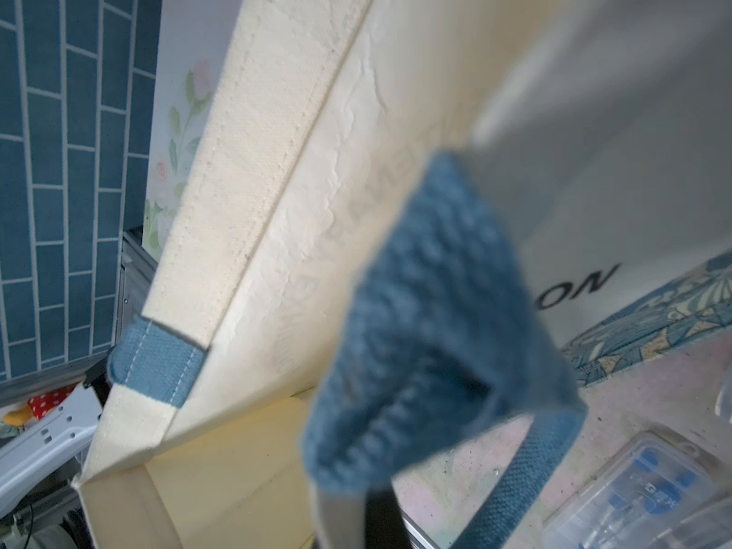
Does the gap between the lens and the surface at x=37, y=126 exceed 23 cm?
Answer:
yes
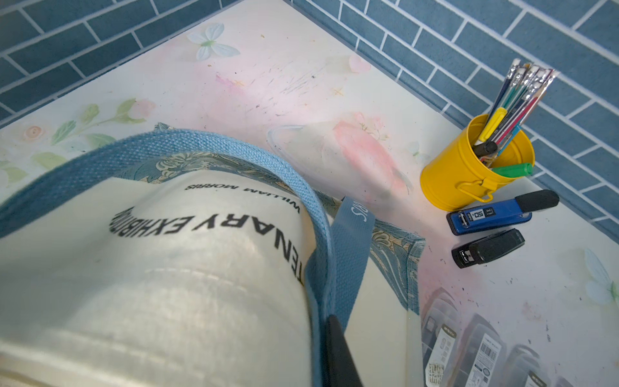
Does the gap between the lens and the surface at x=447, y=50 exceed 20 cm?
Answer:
yes
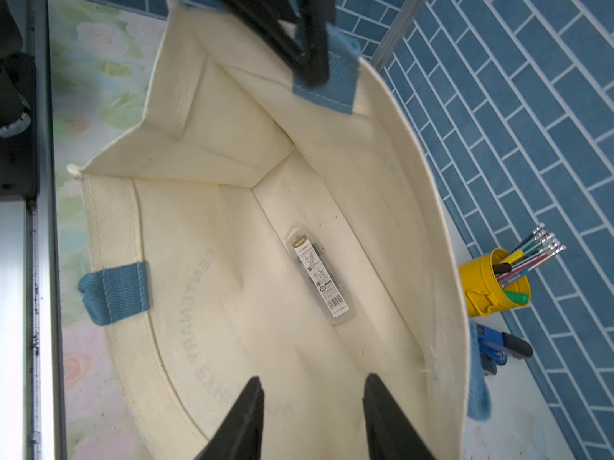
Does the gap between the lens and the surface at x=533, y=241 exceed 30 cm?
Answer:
yes
